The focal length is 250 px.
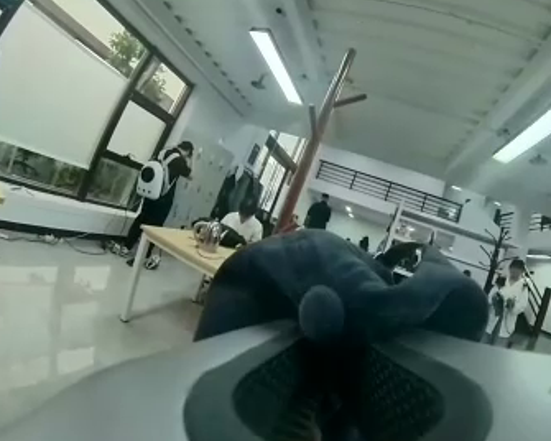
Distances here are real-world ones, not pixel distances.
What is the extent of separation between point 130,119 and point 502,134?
14.899 feet

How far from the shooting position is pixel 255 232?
2741 millimetres

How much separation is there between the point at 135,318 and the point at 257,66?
305.0cm

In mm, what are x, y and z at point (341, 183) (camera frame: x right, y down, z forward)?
(1364, -774, 5009)

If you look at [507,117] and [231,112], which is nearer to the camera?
[507,117]

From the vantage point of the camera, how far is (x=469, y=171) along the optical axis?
3.017 meters

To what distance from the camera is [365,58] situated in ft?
6.338

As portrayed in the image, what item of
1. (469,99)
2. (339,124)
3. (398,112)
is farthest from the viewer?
(339,124)

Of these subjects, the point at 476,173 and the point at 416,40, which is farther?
the point at 476,173

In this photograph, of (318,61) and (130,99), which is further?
(130,99)

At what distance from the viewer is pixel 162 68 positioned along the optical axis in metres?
2.992

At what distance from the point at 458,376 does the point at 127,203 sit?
4200 millimetres

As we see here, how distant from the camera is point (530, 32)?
0.779 metres

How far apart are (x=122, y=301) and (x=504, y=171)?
470.9 centimetres

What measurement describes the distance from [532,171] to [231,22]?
4148mm

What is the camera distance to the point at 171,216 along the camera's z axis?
134.91 inches

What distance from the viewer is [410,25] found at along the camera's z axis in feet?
4.355

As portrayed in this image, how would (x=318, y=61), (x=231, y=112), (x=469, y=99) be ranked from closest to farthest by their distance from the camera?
(x=469, y=99) < (x=318, y=61) < (x=231, y=112)

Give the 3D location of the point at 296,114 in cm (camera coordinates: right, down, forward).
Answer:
(31.3, -176.6, 389.6)

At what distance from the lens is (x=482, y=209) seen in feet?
14.736

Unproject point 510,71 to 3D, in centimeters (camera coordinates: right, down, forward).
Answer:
(176.8, -114.8, 116.0)

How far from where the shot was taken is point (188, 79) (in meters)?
3.352

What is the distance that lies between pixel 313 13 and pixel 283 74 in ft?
2.240
